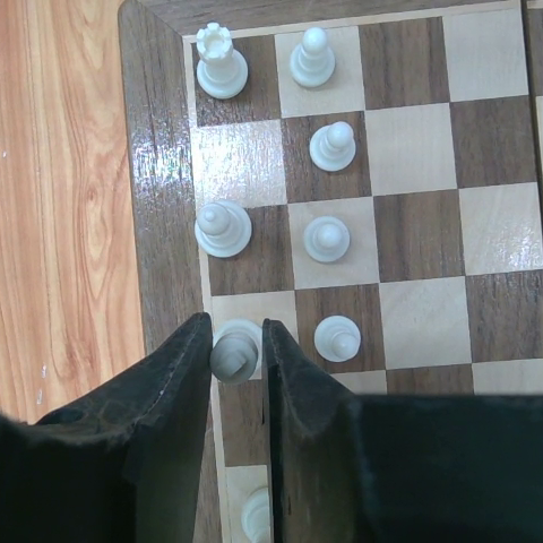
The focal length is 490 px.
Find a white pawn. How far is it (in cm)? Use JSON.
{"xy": [313, 57], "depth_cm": 15.6}
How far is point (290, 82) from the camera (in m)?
0.17
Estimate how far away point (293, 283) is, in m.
0.17
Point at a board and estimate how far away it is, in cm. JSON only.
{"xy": [473, 277], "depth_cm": 16.9}
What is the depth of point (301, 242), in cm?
17.3
